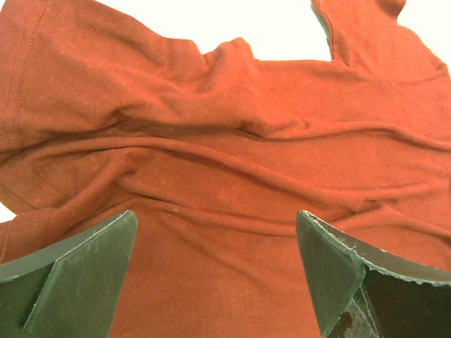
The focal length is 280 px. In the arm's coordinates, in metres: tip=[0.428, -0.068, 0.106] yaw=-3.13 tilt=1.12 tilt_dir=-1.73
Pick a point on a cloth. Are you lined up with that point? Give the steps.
Cloth: at (220, 142)
Going straight down, the gripper lands at: (181, 224)
Offset right in the picture ~ 0.032 m
Offset up in the picture ~ 0.076 m
Picture right, in the arm's axes = (cos(yaw), sin(yaw)) = (cos(-3.13), sin(-3.13)) = (-1.000, -0.012)
Picture up, in the arm's axes = (-sin(yaw), cos(yaw)) = (0.012, -1.000)
Move = offset right * picture right + offset up * picture up = 0.032 * (-1.000, -0.012) + 0.076 * (0.012, -1.000) = (-0.031, -0.076) m
Goal = tip + move = (0.428, -0.068) + (-0.031, -0.076) = (0.397, -0.144) m
Distance to move = sqrt((-0.031)**2 + (-0.076)**2) = 0.082 m
Lined up (within 0.02 m)? 0.082 >= 0.02, so no
